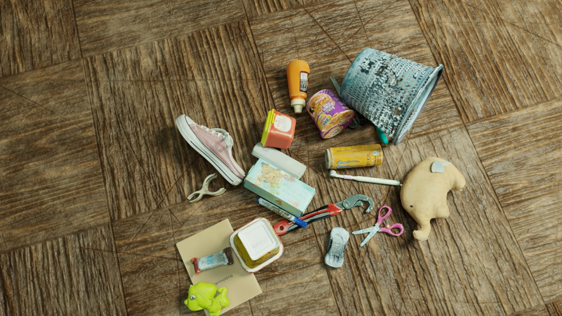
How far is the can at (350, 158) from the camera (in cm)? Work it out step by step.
Edges: (325, 159), (383, 154)
Actual size across the view ~ 15.5 cm
Apparent size = sqrt((383 - 325)**2 + (159 - 154)**2) = 58 px
Focal length ~ 400 px
Depth = focal length * actual size / apparent size = 400 * 15.5 / 58 = 106.9 cm
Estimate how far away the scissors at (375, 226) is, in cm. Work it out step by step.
Edges: (352, 233), (391, 207)
Actual size across the view ~ 12.2 cm
Apparent size = sqrt((391 - 352)**2 + (233 - 207)**2) = 47 px
Depth = focal length * actual size / apparent size = 400 * 12.2 / 47 = 103.8 cm
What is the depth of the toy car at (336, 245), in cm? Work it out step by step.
Edges: (341, 227), (332, 267)
Actual size across the view ~ 10.4 cm
Apparent size = sqrt((341 - 332)**2 + (267 - 227)**2) = 41 px
Depth = focal length * actual size / apparent size = 400 * 10.4 / 41 = 101.5 cm
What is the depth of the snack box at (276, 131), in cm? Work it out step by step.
Edges: (274, 109), (264, 146)
Actual size across the view ~ 10.5 cm
Apparent size = sqrt((274 - 264)**2 + (146 - 109)**2) = 38 px
Depth = focal length * actual size / apparent size = 400 * 10.5 / 38 = 110.5 cm
